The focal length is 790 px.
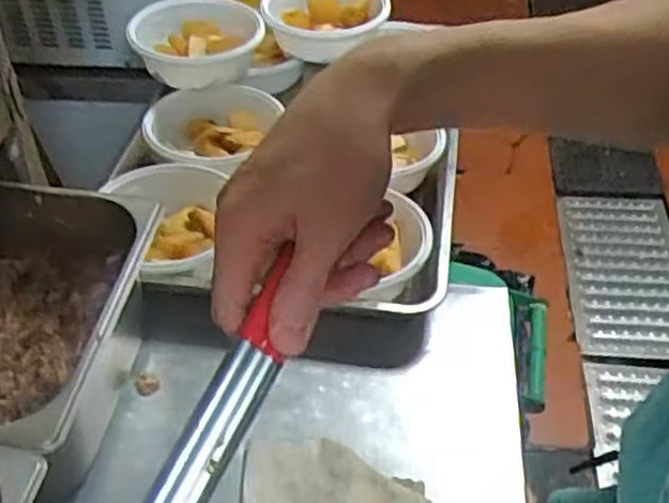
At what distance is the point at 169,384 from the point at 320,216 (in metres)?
0.448

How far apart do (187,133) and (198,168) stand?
0.454 feet

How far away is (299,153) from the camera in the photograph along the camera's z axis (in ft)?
1.131

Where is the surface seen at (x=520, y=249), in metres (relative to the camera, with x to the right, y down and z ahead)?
(0.523, -0.004, 2.202)

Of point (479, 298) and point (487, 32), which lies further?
point (479, 298)

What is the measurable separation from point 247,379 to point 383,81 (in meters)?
0.148

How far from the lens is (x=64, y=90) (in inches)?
49.49

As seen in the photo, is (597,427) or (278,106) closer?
(278,106)

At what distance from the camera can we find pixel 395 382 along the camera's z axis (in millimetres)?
757

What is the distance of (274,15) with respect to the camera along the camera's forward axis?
1.099 meters

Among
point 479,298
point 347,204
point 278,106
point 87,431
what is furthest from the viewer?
point 278,106

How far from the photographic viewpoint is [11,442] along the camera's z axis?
0.541 meters

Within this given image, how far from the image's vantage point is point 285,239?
1.188 feet

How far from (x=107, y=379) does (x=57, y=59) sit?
678 mm

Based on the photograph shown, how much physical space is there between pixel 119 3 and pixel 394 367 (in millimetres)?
706

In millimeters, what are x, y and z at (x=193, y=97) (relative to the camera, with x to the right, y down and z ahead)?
(-183, -199, 1027)

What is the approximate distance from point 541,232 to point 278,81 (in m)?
1.277

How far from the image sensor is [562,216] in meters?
2.055

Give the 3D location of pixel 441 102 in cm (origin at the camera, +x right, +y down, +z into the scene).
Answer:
(5.2, -7.2, 38.2)

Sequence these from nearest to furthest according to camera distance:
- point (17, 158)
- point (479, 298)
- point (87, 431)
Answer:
point (87, 431), point (17, 158), point (479, 298)

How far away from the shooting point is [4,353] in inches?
27.62

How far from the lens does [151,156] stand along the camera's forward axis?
39.24 inches

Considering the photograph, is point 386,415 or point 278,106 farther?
point 278,106
